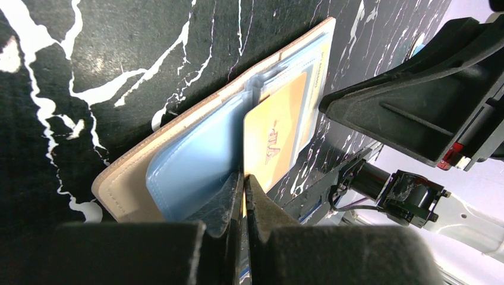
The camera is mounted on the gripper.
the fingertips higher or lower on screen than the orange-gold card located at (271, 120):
lower
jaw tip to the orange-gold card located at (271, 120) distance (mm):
36
